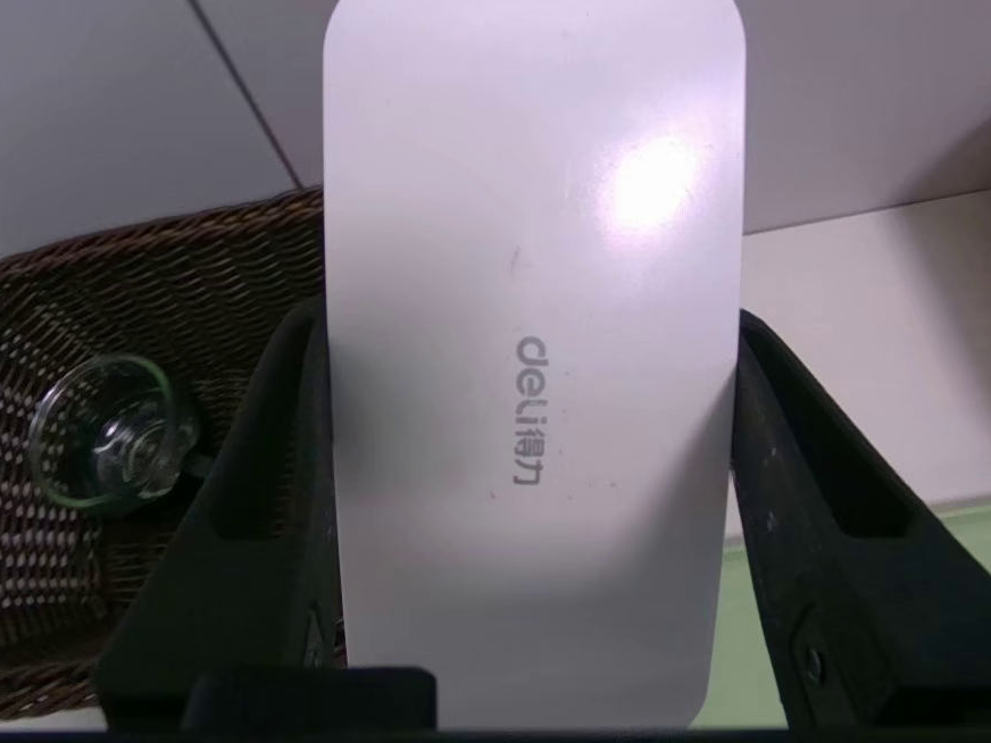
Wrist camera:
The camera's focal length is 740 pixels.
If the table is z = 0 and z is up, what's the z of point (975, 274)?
0 in.

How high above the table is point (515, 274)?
10 in.

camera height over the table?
14 in.

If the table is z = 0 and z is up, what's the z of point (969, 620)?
11 in.

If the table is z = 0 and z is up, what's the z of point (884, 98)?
3 in.

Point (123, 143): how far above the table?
6 in.

